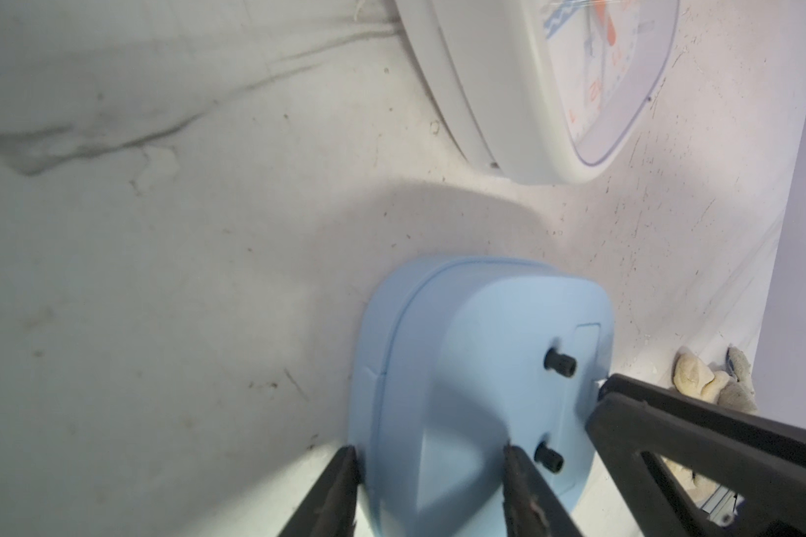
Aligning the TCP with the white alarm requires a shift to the right.
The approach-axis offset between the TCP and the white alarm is 26 millimeters.
